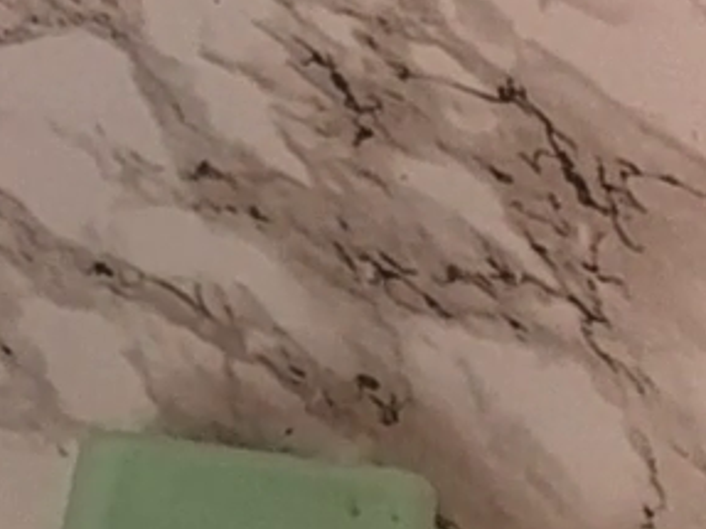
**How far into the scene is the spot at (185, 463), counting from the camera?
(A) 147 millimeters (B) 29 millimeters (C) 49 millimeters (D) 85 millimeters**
(D) 85 millimeters

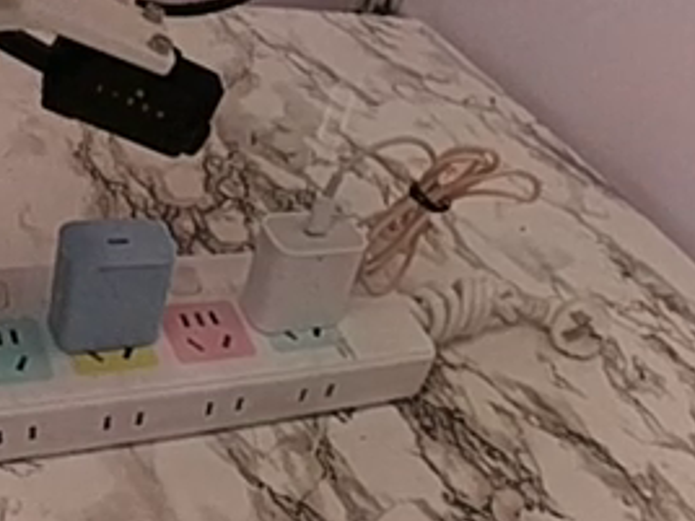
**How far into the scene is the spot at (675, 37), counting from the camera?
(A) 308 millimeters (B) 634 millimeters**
(B) 634 millimeters

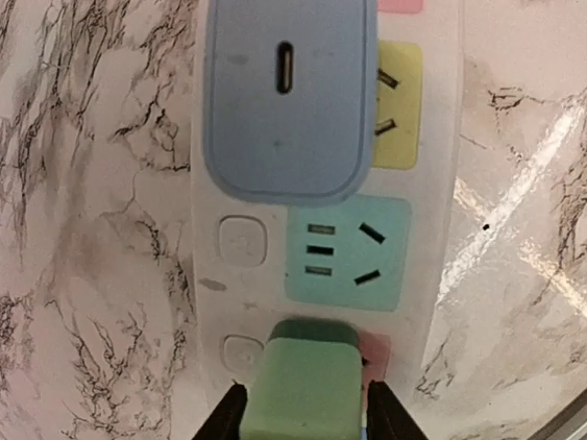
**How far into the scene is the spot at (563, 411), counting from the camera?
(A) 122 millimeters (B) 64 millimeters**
(A) 122 millimeters

